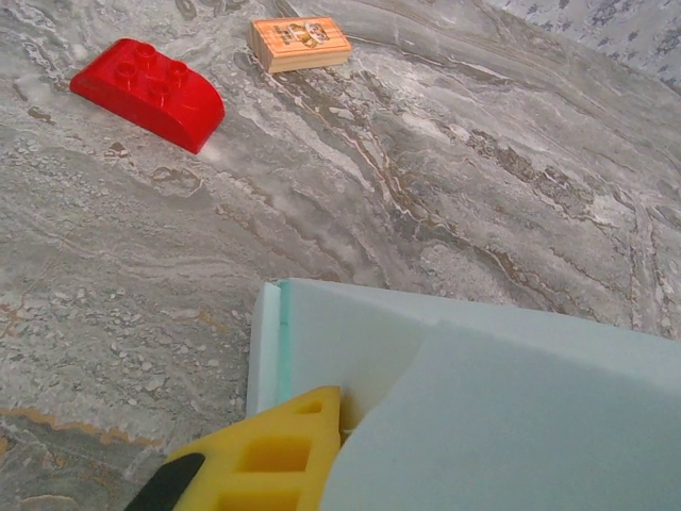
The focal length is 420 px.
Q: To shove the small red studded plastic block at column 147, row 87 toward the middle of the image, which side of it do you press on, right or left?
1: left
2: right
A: 1
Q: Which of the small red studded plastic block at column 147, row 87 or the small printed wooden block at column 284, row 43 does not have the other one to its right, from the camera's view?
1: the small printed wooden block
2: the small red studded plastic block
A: 1
